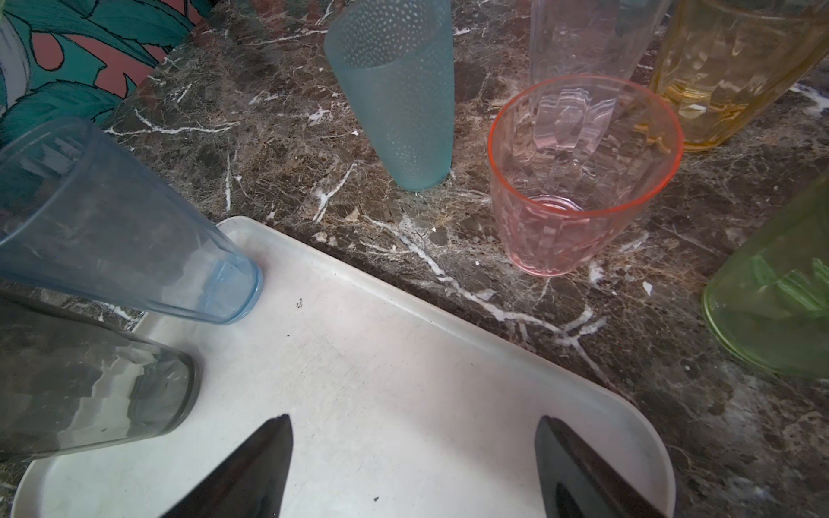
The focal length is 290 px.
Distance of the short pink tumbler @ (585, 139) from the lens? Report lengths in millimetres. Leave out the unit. 174
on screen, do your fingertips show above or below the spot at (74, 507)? above
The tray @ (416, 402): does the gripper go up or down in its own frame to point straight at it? down
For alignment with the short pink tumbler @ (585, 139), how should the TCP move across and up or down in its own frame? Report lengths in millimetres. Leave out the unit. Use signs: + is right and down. 107, -74
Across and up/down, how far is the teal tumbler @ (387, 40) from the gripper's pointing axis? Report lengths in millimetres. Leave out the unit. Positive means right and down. -13, -128
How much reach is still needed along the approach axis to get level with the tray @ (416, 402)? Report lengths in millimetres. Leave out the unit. 73
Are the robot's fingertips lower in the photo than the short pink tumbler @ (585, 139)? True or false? true
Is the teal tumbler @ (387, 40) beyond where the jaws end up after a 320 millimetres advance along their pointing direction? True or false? false
